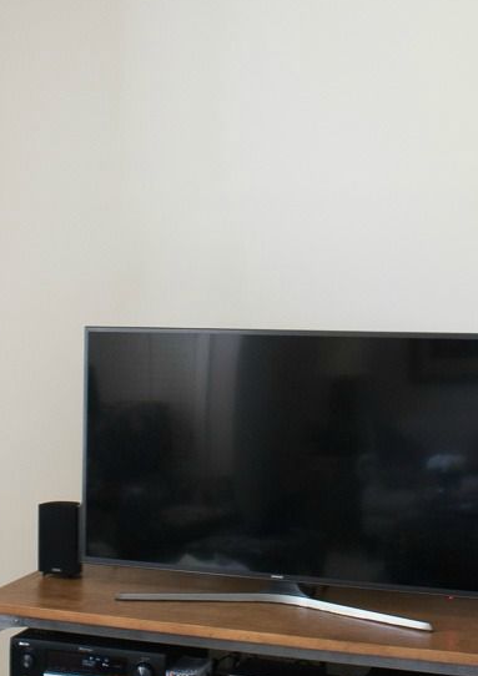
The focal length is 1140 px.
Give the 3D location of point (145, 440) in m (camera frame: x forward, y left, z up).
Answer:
(3.00, 0.25, -0.27)

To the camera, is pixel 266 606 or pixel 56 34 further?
pixel 56 34

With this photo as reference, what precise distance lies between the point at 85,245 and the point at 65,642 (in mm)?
1216

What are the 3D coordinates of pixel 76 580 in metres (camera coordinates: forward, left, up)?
(3.13, 0.46, -0.68)

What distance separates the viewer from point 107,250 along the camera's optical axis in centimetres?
347

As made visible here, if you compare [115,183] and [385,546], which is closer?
[385,546]

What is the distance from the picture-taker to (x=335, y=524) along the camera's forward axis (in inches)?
112

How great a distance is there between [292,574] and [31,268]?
4.32ft

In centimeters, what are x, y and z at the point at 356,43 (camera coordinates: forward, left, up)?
(324, -32, 81)

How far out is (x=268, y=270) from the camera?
10.8 feet

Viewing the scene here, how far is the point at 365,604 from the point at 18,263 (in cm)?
152

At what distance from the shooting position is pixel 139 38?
3444 millimetres

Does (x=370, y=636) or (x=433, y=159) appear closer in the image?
(x=370, y=636)

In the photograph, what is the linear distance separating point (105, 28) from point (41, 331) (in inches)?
36.3

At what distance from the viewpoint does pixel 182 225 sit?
3392mm

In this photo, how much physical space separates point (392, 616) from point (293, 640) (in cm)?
28

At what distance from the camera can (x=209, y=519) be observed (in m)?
2.94

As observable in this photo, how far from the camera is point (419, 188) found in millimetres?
3163

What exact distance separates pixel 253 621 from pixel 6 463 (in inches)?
45.7

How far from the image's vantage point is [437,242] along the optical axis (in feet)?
10.3

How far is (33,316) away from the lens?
3.55 m
